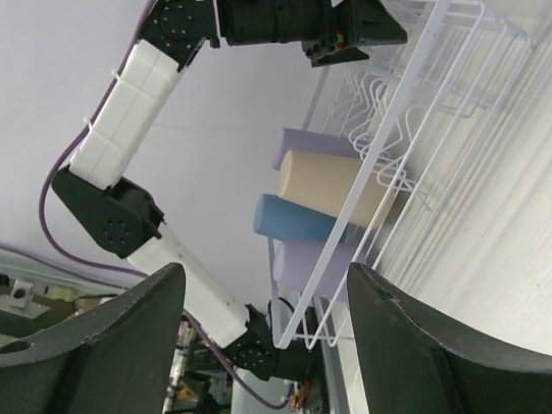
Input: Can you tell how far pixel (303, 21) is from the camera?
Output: approximately 453 mm
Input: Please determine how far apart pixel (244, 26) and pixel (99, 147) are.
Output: approximately 210 mm
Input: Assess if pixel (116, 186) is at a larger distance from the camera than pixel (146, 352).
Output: yes
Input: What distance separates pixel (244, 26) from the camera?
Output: approximately 437 mm
